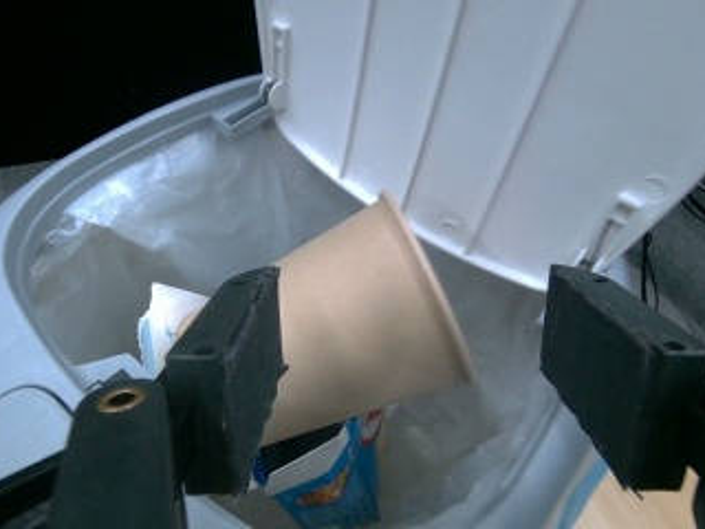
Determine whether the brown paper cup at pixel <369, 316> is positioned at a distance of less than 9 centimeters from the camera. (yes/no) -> No.
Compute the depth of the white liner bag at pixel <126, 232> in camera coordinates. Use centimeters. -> About 18.0 centimeters.
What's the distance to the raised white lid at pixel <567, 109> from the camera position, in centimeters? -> About 13.8 centimeters.
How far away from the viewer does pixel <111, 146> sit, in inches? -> About 7.0 inches.
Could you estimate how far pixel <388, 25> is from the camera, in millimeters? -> About 162 millimeters.
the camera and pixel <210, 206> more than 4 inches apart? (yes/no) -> Yes.
